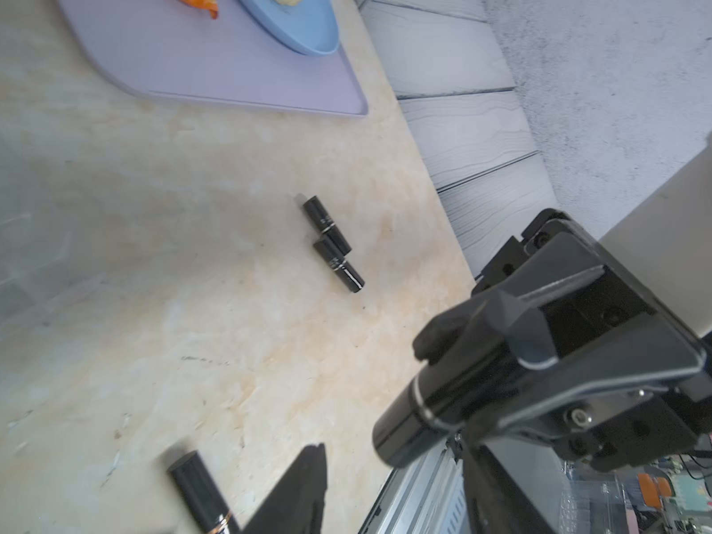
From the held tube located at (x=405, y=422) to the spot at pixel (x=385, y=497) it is 29.6 centimetres.
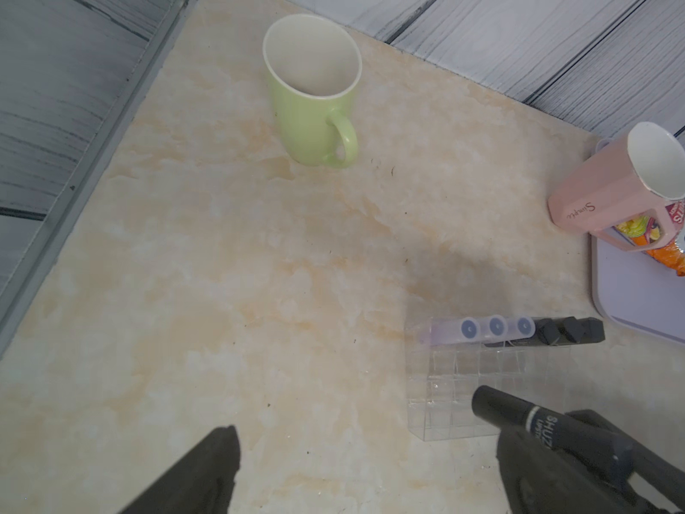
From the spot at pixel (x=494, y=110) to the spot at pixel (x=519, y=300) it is 25.2 centimetres.
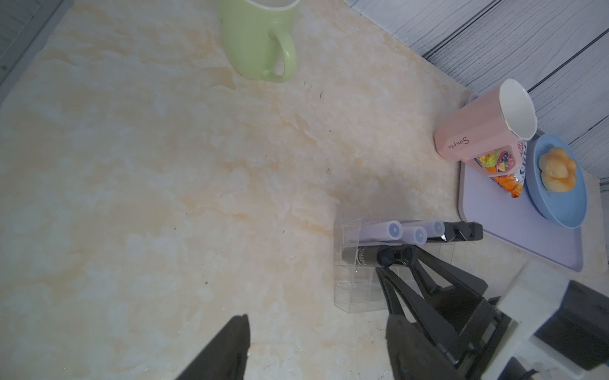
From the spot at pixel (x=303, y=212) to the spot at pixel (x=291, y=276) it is 7.3 centimetres.
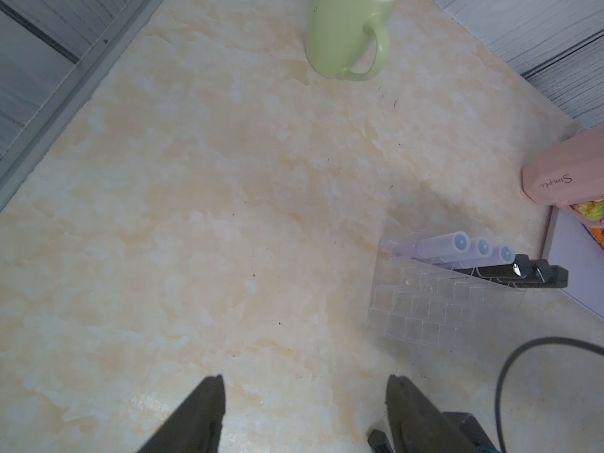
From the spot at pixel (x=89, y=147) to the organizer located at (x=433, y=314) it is 39.4 centimetres.
